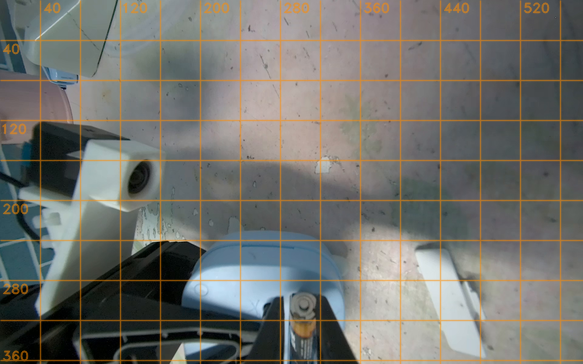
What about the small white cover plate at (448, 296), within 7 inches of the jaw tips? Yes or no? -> yes
